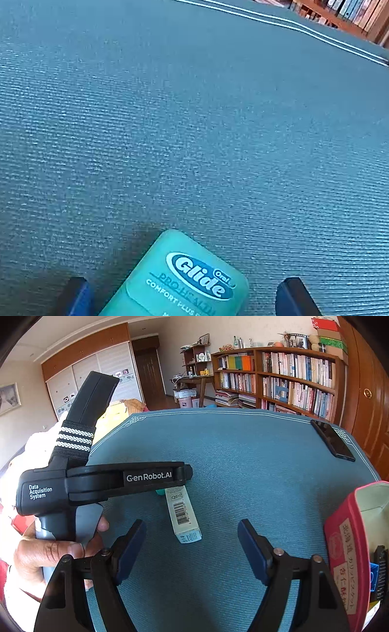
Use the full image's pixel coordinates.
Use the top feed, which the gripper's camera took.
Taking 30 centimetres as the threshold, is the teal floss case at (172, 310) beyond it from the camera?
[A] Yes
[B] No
B
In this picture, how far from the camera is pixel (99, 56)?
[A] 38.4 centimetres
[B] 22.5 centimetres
B
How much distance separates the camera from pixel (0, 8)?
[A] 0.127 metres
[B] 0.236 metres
B
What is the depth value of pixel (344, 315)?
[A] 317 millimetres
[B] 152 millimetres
B
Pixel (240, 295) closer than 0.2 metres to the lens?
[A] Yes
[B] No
A
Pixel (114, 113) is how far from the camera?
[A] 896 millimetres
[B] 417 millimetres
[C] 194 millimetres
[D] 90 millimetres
C
